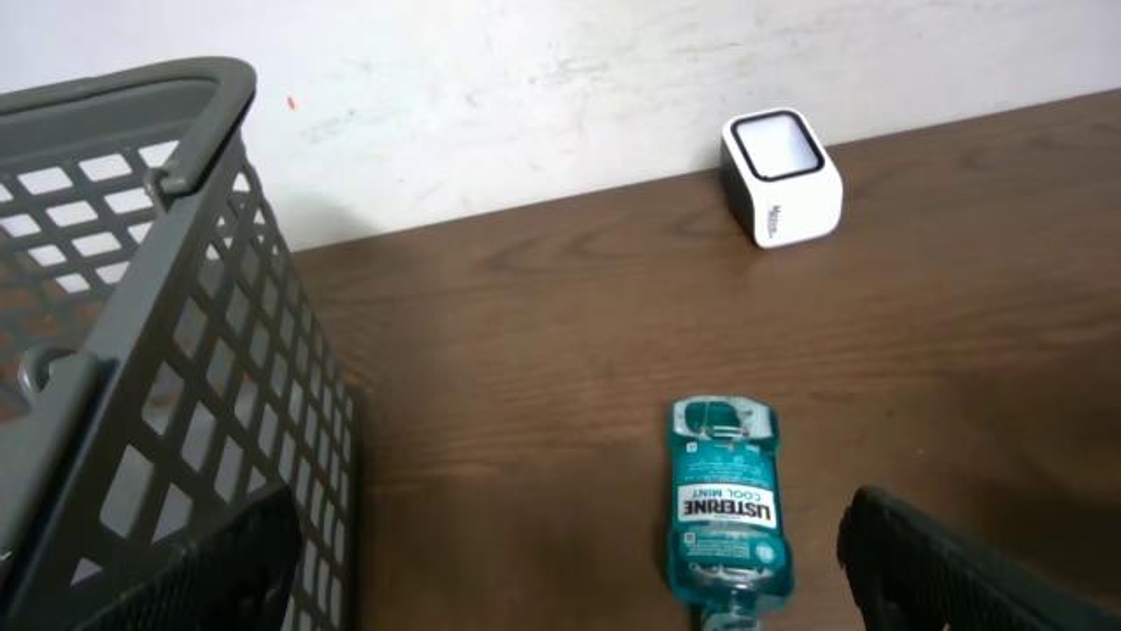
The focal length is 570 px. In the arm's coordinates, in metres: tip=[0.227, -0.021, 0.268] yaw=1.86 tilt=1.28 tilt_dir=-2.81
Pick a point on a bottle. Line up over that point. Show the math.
Bottle: at (729, 554)
Spot straight below the gripper: below the picture
Error right in the picture ≈ 0.064 m
Error up in the picture ≈ 0.097 m
Picture right, in the arm's axes = (cos(yaw), sin(yaw)) = (cos(1.86), sin(1.86)) = (-0.285, 0.958)
Picture up, in the arm's axes = (-sin(yaw), cos(yaw)) = (-0.958, -0.285)
Move = error right · picture right + error up · picture up = 0.064 · (-0.285, 0.958) + 0.097 · (-0.958, -0.285) = (-0.111, 0.034) m
Target = tip + move = (0.227, -0.021) + (-0.111, 0.034) = (0.116, 0.013) m
Length of the move = √((-0.111)² + 0.034²) = 0.116 m
Lined up to begin with (within 0.02 m)? 0.116 ≥ 0.02, so no
